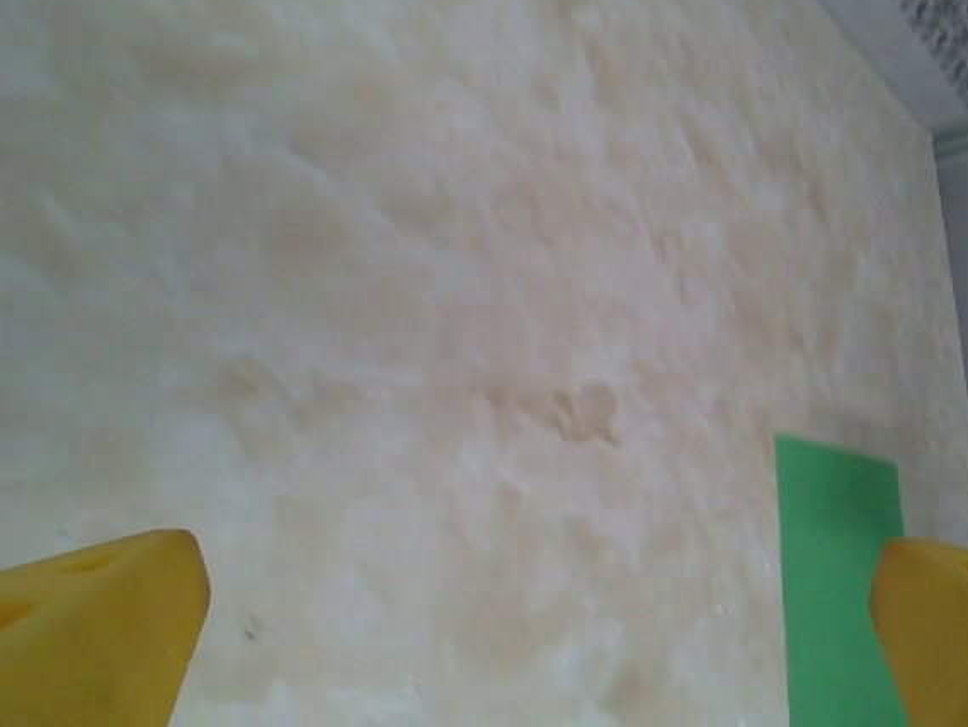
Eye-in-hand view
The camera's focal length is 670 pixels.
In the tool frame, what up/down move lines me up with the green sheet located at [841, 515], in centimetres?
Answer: It's 23.5 centimetres down in the gripper's frame.
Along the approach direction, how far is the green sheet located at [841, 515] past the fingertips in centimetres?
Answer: 27.3 centimetres more.
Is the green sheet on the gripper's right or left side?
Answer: Right, that's it.
